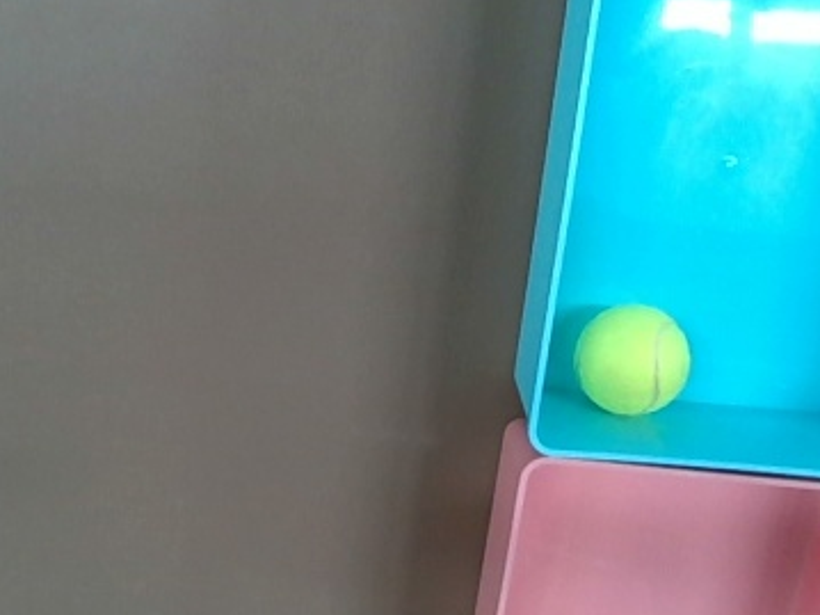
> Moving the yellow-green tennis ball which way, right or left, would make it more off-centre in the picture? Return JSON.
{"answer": "right"}
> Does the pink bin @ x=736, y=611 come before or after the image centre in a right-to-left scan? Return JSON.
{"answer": "before"}
